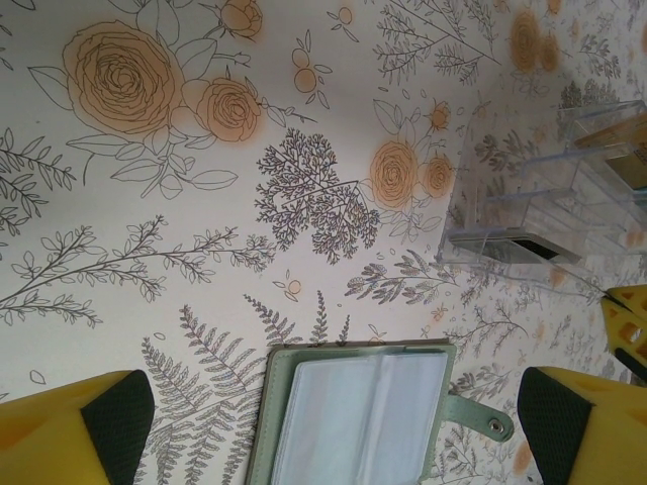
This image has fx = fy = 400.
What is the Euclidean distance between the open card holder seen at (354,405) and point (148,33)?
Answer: My estimate is 21.1cm.
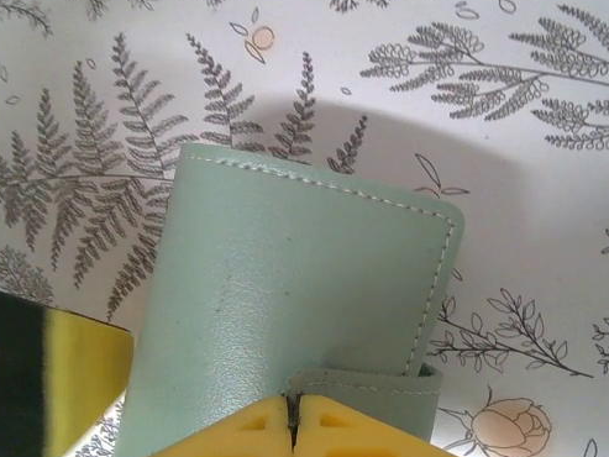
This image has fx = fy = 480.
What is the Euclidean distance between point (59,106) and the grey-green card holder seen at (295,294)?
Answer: My estimate is 12.9cm.
